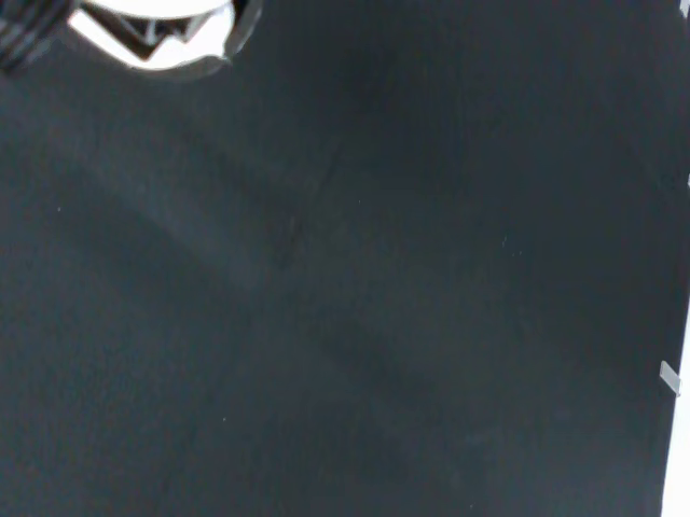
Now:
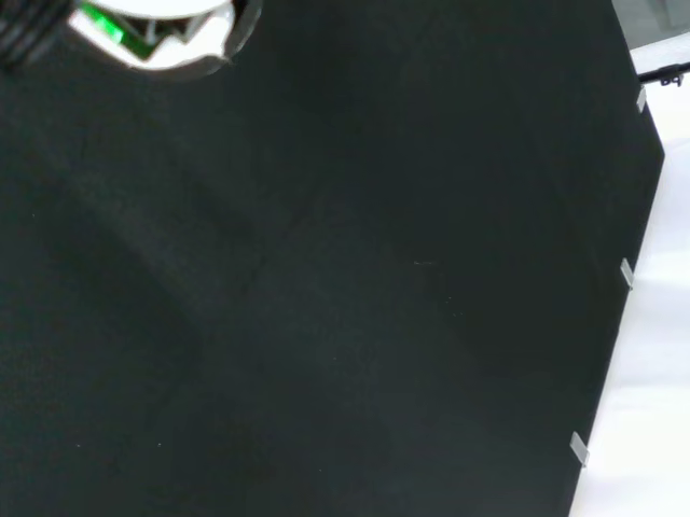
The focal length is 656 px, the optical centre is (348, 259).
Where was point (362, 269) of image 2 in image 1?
[405, 221]
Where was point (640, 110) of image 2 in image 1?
[685, 14]
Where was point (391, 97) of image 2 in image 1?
[408, 38]
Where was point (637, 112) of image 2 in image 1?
[683, 18]
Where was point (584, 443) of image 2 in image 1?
[676, 371]
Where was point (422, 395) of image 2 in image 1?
[489, 341]
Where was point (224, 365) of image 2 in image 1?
[276, 334]
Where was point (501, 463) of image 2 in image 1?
[587, 401]
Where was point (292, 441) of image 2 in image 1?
[359, 401]
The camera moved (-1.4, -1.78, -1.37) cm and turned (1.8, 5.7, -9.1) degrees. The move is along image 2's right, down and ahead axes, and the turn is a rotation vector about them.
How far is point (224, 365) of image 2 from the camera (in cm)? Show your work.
In image 1: (276, 334)
Lens distortion: small
With the camera's turn undone = (276, 334) rotated by (-1.8, -5.7, 9.1) degrees = (196, 338)
Shift in x = 196 - 224 = -28 px
Pixels from centre = 196 - 348 = -152 px
Depth = (focal length × move right - pixels from centre × move ahead) / shift = (656 × (-1.4) - (-152) × (-1.37)) / (-28) = (-918.4 - 208.24) / (-28) = -1126.64 / (-28) = 40.2 cm
